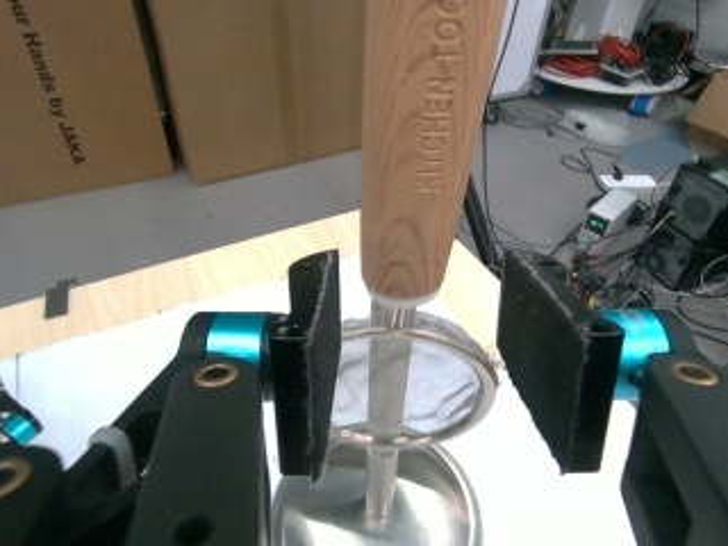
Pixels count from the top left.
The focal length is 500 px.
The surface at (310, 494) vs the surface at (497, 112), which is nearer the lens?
surface at (310, 494)

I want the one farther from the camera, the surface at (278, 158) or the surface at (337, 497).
surface at (278, 158)

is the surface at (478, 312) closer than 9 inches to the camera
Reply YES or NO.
NO.

